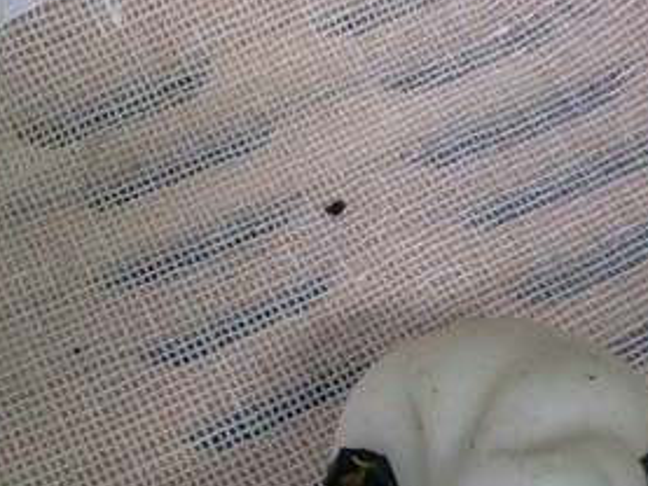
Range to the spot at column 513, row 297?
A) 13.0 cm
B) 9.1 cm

A) 13.0 cm

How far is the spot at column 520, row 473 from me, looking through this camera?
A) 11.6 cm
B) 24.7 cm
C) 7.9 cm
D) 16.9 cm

C) 7.9 cm

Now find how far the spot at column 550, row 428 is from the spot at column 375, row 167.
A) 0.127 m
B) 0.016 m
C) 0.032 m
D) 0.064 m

D) 0.064 m

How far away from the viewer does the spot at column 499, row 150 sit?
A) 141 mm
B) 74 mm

A) 141 mm

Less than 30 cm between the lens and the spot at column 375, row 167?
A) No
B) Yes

B) Yes

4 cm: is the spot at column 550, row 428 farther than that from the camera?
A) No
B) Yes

B) Yes

